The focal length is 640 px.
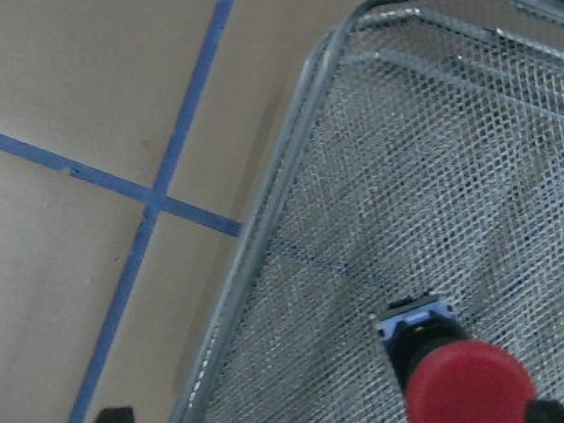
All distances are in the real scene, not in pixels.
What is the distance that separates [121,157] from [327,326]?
171 millimetres

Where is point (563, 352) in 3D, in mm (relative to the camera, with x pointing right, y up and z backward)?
(176, -88, -403)

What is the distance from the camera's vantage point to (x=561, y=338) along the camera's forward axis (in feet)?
1.32

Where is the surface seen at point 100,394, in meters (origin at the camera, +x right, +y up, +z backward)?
(-0.119, -0.121, -0.425)

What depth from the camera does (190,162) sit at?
414mm

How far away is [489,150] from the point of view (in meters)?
0.40

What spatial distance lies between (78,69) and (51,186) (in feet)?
0.26

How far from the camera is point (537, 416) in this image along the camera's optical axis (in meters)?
0.14

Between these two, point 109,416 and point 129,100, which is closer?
point 109,416

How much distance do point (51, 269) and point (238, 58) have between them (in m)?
0.18

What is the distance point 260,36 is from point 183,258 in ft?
0.50

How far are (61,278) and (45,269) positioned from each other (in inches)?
0.44

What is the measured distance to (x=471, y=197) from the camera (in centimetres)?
39.5

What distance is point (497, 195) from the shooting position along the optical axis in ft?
1.30

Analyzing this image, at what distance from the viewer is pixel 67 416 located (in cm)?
42.6

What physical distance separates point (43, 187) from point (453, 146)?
0.26 metres

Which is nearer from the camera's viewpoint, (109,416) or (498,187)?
(109,416)

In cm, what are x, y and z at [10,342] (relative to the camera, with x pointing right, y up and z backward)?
(-17.9, -8.6, -42.4)

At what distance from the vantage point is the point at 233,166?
16.29 inches

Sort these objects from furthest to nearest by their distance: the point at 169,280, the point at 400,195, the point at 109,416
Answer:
the point at 169,280 → the point at 400,195 → the point at 109,416

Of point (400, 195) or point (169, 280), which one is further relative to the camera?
point (169, 280)

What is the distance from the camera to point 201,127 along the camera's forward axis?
0.41 m

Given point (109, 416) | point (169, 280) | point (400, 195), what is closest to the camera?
point (109, 416)
